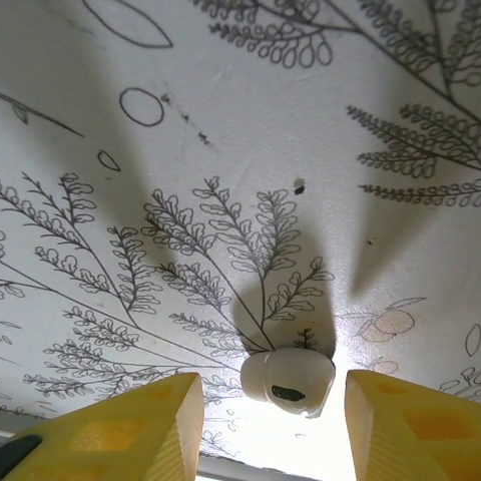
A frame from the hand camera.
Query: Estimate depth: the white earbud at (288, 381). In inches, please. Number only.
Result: 3.7
